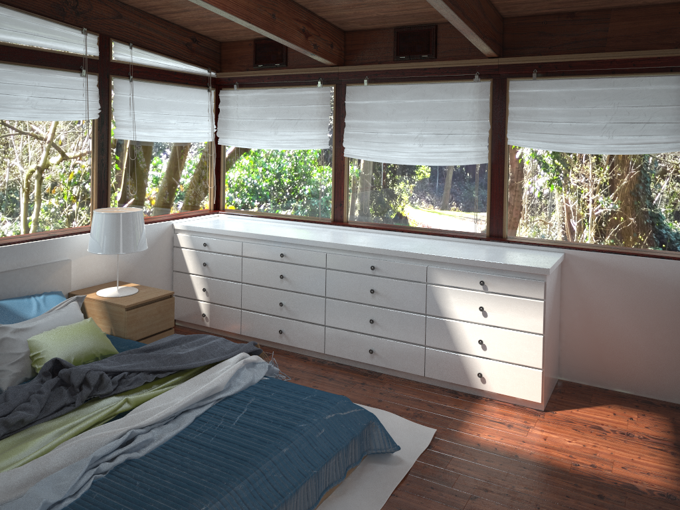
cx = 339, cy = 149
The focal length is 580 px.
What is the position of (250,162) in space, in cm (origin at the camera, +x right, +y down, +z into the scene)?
(-85, 12, 548)

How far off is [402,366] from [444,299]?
1.89ft

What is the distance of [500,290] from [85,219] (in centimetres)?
306

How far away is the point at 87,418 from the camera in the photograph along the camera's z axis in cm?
256

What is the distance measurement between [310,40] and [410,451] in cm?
294

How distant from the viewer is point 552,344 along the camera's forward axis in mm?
3763

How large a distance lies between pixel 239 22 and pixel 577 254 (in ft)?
9.12

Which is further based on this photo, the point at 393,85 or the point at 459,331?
the point at 393,85

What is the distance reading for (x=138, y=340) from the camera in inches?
154

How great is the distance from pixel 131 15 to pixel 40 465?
11.5 ft

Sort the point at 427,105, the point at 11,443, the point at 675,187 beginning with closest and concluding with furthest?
1. the point at 11,443
2. the point at 675,187
3. the point at 427,105

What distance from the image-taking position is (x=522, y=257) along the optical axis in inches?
149

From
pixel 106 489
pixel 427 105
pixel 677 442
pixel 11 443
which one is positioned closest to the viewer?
pixel 106 489

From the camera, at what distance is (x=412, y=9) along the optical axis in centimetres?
433

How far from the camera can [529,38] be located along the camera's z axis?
4276 mm

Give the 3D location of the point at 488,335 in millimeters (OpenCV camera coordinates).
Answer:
(937, 1173, 3657)

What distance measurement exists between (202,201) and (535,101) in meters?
3.15

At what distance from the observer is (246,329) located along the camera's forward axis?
460 centimetres

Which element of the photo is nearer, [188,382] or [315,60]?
[188,382]

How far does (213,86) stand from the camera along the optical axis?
559 cm

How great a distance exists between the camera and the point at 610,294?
3.85 m

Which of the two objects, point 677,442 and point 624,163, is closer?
point 677,442

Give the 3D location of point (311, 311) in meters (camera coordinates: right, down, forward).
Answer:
(-0.21, 1.20, 4.30)
